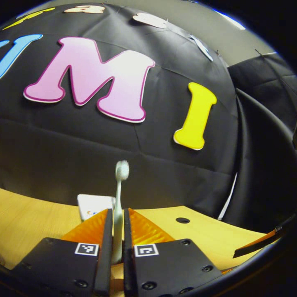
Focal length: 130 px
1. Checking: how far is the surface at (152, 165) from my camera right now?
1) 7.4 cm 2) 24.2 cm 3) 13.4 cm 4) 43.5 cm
4
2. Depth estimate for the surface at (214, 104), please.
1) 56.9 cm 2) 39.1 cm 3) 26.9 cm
1
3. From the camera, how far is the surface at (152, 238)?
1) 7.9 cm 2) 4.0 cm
1
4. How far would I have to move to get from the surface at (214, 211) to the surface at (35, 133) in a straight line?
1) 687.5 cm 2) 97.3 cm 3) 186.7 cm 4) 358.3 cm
2
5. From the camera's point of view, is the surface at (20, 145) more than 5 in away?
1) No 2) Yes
2
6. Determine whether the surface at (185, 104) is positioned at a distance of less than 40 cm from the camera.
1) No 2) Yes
1
